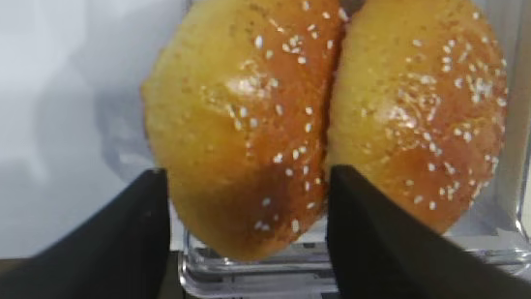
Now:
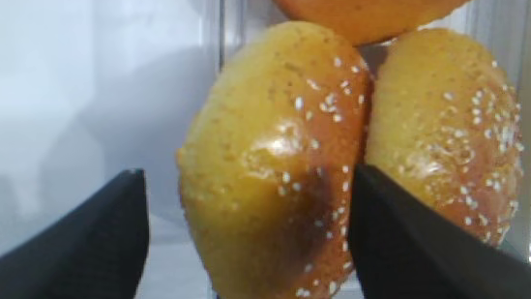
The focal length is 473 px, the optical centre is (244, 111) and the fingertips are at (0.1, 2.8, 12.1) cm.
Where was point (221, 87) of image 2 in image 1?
[185, 25]
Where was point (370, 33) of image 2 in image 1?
out of view
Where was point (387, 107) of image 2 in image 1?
[354, 52]
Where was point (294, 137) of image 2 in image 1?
[252, 74]
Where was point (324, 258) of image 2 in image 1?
[284, 195]
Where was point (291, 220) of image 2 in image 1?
[249, 154]
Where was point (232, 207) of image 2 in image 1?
[189, 138]
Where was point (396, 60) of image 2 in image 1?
[370, 7]
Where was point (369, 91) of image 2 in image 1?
[340, 37]
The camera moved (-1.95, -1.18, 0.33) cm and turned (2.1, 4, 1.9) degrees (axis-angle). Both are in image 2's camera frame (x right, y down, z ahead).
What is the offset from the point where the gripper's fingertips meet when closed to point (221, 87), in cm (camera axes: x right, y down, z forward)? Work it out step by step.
In image 1: (185, 25)
Lens distortion: small
With the camera's turn undone = (185, 25) rotated by (-2.1, -4, -1.9) degrees = (149, 44)
Disparity in x = 149 − 221 = -72 px
Pixels from centre = 149 − 244 = -95 px
Depth = (focal length × move right − pixels from centre × move ahead) / disparity = (473 × (-1.95) − (-95) × 0.33) / (-72) = (-922.35 − (-31.35)) / (-72) = -891 / (-72) = 12.4 cm
Right of the camera = (x − centre x) × depth / focal length = (221 − 244) × 12.4 / 473 = -0.6 cm
Down from the camera = (y − centre y) × depth / focal length = (87 − 111) × 12.4 / 473 = -0.6 cm
Offset = (right, down, depth) − fingertips = (-0.6, -0.6, 12.4) − (0.1, 2.8, 12.1) = (-0.7, -3.4, 0.3) cm
Is that point where the fingertips would close? no
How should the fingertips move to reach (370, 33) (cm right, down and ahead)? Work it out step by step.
In image 1: out of view, so can't triangulate
Estimated depth ≈ 16.6 cm
Right of the camera = (x − centre x) × depth / focal length = (370 − 244) × 16.6 / 473 = 4.4 cm
Down from the camera = (y − centre y) × depth / focal length = (33 − 111) × 16.6 / 473 = -2.7 cm
Offset = (right, down, depth) − fingertips = (4.4, -2.7, 16.6) − (0.1, 2.8, 12.1) = (4.3, -5.5, 4.5) cm
Is that point where the fingertips would close? no
